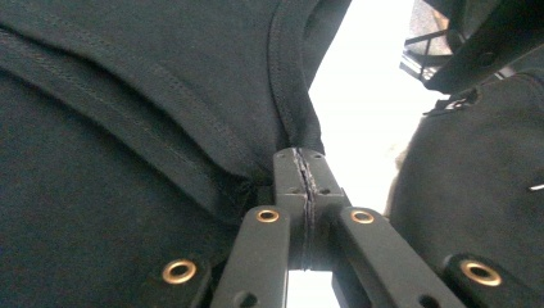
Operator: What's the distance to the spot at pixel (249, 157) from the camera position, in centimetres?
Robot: 12.7 centimetres
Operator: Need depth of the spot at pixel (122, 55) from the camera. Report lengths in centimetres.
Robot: 12.0 centimetres
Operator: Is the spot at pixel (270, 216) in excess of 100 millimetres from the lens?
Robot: nope
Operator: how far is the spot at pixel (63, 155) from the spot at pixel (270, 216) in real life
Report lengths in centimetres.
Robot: 8.3 centimetres
